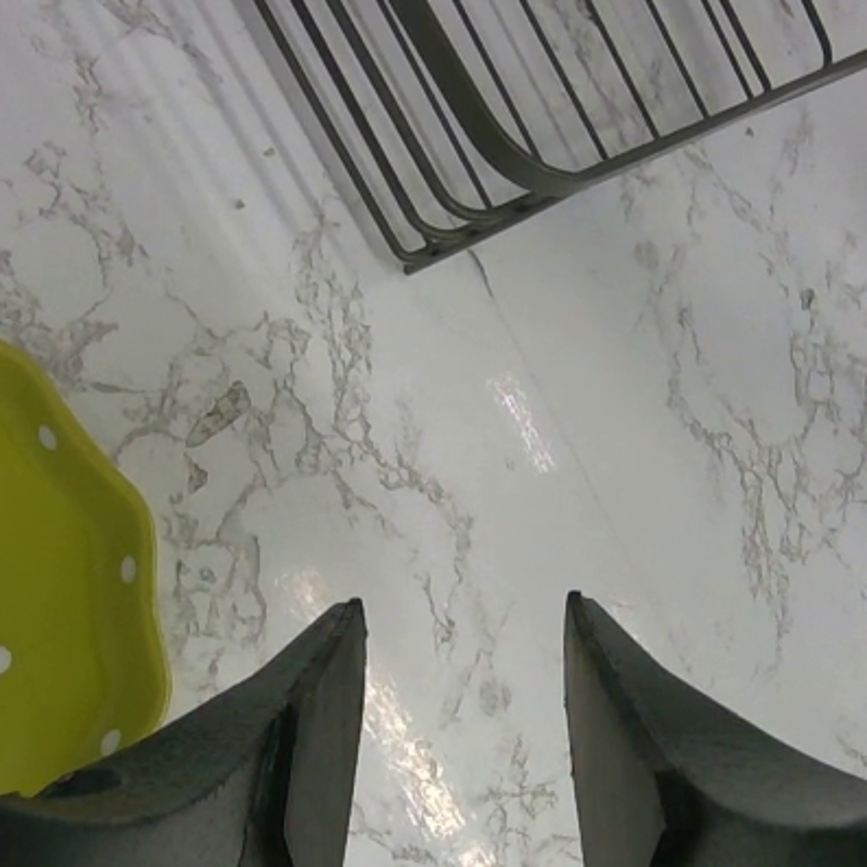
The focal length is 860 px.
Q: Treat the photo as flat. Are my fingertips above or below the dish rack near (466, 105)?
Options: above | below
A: below
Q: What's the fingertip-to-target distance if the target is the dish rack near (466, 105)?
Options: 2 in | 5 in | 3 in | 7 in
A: 5 in
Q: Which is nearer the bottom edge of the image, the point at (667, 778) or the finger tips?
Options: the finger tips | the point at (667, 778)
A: the point at (667, 778)
